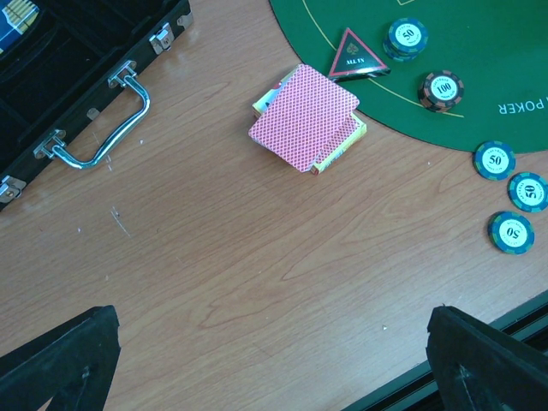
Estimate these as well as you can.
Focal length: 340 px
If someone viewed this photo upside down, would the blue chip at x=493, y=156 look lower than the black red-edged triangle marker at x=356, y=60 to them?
No

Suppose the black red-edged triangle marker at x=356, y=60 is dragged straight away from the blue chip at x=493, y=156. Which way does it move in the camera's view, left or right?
Left

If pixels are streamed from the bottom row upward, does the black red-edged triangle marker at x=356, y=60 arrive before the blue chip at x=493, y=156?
No

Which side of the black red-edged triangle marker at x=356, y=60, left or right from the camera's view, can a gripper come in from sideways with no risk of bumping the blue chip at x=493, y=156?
Left

